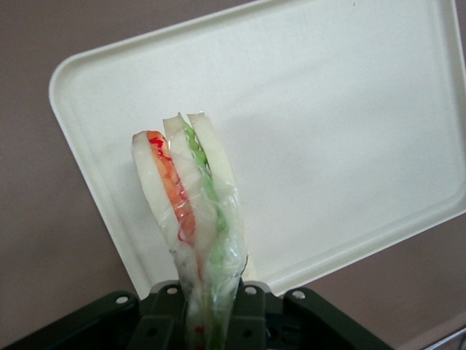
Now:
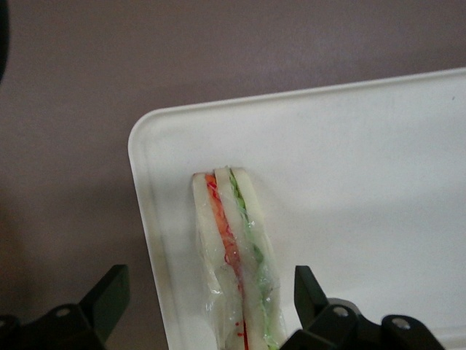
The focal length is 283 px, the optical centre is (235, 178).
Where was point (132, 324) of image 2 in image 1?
hidden
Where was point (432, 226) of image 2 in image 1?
[365, 126]
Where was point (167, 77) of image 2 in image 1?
[77, 23]
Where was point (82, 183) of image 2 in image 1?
[6, 156]
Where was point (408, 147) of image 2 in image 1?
[327, 56]
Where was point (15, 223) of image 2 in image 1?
out of view
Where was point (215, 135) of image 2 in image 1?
[143, 76]
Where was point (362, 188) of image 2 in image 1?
[297, 102]
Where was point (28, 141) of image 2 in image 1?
out of view
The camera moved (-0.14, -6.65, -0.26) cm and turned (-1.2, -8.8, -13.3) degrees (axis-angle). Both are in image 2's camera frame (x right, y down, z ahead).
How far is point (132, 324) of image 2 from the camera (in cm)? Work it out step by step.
Match in image 1: hidden, so can't triangulate
Depth ≈ 28.7 cm
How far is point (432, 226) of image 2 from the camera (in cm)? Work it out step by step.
Match in image 1: (365, 126)
Lens distortion: small
Corrected for the turn = (365, 126) rotated by (1.2, 8.8, 13.3) degrees = (433, 155)
Disparity in y = 155 − 226 = -71 px
Pixels from centre = 155 − 178 = -23 px
Depth = (focal length × move down − pixels from centre × move ahead) ÷ disparity = (283 × (-6.65) − (-23) × (-0.26)) ÷ (-71) = (-1881.95 − 5.98) ÷ (-71) = -1887.93 ÷ (-71) = 26.6 cm
